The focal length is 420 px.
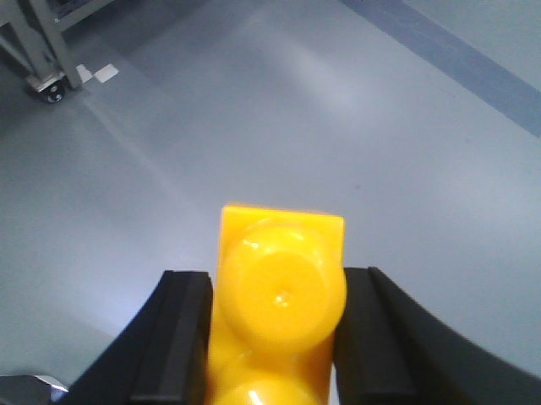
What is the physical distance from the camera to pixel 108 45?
140.1 cm

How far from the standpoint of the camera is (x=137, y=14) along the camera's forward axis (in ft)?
4.788

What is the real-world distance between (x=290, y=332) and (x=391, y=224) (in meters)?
1.174

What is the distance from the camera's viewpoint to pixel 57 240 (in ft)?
3.697

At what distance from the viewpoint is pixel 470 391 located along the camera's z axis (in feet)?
0.222

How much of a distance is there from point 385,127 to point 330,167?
0.782ft

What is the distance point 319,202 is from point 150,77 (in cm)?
67.3

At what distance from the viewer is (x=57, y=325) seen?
1.040m

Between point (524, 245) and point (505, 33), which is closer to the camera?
point (524, 245)

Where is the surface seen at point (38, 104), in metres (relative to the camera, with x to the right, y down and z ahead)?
(-0.705, -0.255, 1.292)

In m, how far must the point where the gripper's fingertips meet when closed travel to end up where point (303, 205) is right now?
1.113

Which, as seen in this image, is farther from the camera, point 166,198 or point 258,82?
point 258,82

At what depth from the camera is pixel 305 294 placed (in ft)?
0.310

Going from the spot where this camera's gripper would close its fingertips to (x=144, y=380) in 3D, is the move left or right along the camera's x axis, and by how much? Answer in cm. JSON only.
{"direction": "left", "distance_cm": 2.5}

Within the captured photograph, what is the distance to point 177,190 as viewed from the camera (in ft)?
3.924

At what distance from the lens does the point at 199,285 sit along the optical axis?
0.362 feet

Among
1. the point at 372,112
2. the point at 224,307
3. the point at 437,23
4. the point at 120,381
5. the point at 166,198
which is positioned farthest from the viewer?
the point at 437,23

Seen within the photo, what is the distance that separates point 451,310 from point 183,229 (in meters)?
0.748

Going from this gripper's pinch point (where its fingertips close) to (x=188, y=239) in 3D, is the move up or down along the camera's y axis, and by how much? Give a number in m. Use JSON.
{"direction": "down", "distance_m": 0.109}

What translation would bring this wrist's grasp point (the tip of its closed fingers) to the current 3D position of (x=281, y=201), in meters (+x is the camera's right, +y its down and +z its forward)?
(0.030, 0.008, 1.090)

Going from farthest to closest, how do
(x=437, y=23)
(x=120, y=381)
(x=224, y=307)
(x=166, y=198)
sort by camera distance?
(x=437, y=23), (x=166, y=198), (x=224, y=307), (x=120, y=381)

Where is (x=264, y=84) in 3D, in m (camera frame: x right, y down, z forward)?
(-0.021, -0.337, 1.373)

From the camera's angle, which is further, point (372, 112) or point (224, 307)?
point (372, 112)

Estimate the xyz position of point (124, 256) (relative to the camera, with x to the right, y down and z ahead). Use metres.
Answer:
(-0.381, 0.179, 1.107)

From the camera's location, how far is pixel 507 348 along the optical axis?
42.87 inches

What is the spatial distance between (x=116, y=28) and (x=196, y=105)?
1.377 ft

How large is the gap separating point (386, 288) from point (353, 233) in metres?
1.125
